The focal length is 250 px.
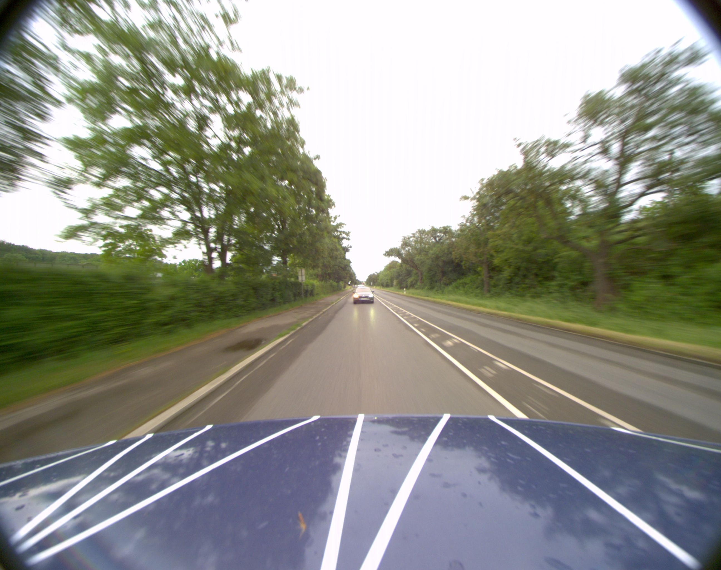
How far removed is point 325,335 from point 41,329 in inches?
243

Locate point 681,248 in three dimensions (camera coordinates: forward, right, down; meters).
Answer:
(10.27, 12.96, -1.57)

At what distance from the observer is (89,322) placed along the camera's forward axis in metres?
5.54

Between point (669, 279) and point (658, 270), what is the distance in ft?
1.75

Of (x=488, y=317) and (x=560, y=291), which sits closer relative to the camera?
(x=488, y=317)

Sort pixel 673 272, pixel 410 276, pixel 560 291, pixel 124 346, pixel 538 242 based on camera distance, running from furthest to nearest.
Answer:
pixel 410 276 → pixel 538 242 → pixel 560 291 → pixel 673 272 → pixel 124 346

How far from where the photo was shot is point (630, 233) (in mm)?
10106

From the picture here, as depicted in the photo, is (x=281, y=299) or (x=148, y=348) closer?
(x=148, y=348)

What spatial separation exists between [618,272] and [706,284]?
8.83 ft

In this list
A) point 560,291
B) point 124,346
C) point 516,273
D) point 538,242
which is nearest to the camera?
point 124,346

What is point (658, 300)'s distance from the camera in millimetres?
9193

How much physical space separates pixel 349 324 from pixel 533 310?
10.6 metres

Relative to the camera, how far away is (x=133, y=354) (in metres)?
5.90

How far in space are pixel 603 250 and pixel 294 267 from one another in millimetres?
22294

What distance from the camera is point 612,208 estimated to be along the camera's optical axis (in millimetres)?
9077

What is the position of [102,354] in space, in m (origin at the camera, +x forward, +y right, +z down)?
(5.91, -6.06, 1.54)

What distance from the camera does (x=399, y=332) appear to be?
348 inches

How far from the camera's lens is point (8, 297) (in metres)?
4.19

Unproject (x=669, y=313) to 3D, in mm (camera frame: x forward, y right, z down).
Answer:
(8863, 10750, 886)

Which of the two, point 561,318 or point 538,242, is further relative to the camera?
point 538,242

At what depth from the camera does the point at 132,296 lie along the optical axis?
21.2 feet

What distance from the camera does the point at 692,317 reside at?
26.5ft

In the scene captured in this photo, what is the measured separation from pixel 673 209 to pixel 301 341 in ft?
50.9
